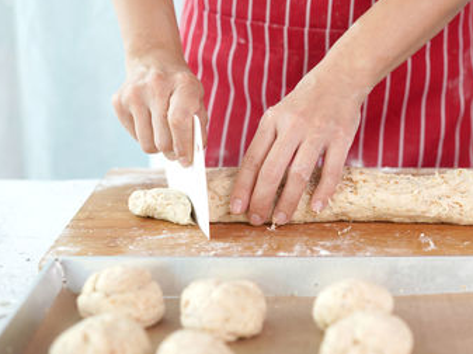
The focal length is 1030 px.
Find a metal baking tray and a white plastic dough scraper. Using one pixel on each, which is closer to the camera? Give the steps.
Metal baking tray: pixel (327, 273), depth ≈ 76.5 cm
White plastic dough scraper: pixel (192, 180), depth ≈ 87.1 cm
Depths: 76.5 < 87.1
Answer: metal baking tray
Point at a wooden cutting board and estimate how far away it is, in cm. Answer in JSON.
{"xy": [310, 240], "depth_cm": 85.8}
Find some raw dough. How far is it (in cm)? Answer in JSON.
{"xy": [393, 198], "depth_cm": 88.5}
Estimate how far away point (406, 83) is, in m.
1.038
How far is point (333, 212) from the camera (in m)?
0.887
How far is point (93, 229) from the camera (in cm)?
88.2
